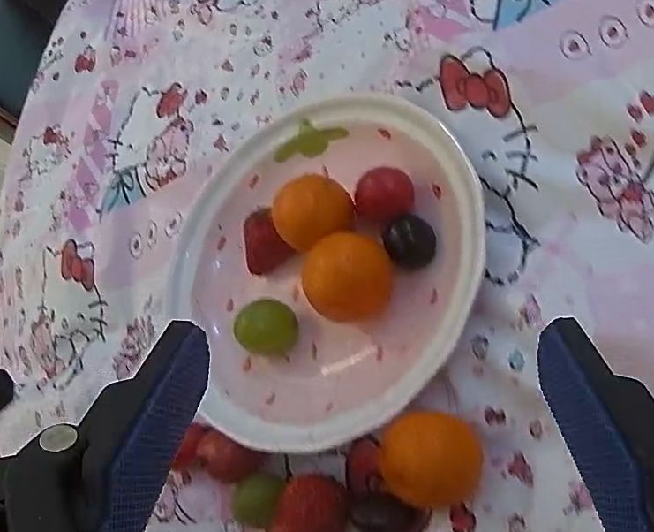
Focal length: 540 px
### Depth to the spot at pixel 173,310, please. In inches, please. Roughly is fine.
13 inches

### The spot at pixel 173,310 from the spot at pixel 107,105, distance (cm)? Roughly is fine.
25 centimetres

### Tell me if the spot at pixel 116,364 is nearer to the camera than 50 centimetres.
Yes

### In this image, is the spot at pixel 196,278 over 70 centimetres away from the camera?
No

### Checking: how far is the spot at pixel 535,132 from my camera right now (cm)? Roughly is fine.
24 centimetres

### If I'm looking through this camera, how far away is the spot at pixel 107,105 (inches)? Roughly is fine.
18 inches

